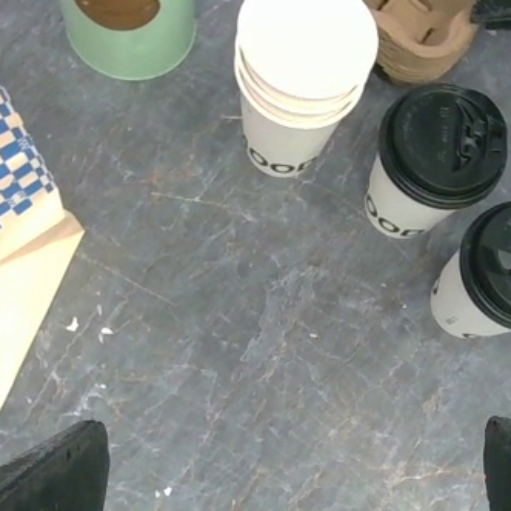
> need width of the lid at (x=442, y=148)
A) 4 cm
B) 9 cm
B)
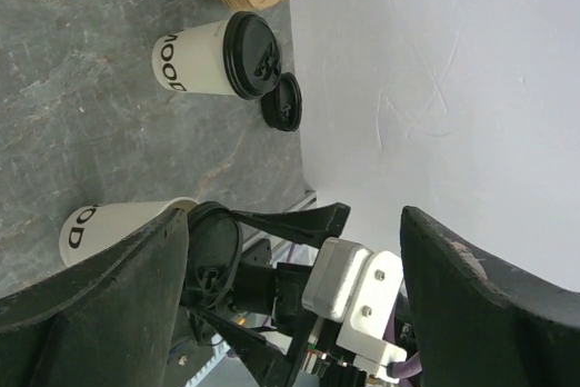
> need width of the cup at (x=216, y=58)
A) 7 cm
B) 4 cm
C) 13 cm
A)
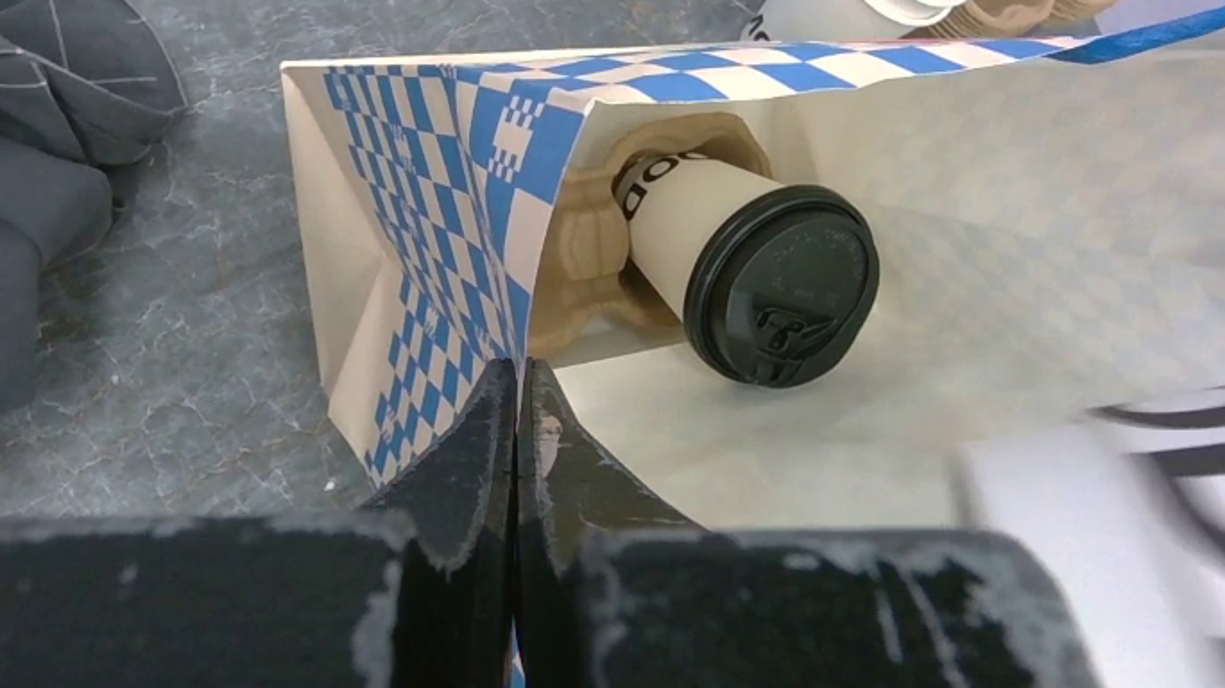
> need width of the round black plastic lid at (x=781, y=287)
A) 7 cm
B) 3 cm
A)
